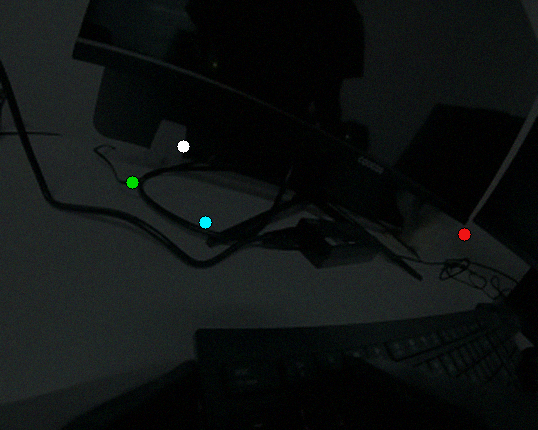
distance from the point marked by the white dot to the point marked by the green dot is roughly 9.0 centimeters
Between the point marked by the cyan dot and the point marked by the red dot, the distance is 85.8 centimeters.
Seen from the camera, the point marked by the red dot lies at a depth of 72.2 centimeters.
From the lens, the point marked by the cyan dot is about 23.7 centimeters away.
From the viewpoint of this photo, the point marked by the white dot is 30.5 centimeters away.
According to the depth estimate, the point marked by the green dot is 23.8 centimeters from the camera.
